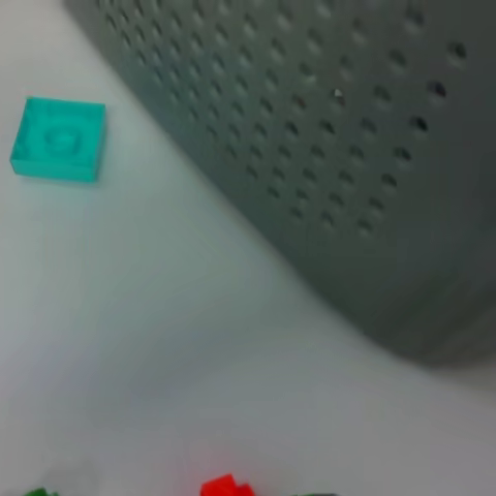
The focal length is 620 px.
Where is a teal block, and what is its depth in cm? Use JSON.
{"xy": [59, 140], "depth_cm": 24.2}
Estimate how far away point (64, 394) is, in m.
0.204
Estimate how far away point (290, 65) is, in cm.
14.8
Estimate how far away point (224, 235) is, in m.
0.233
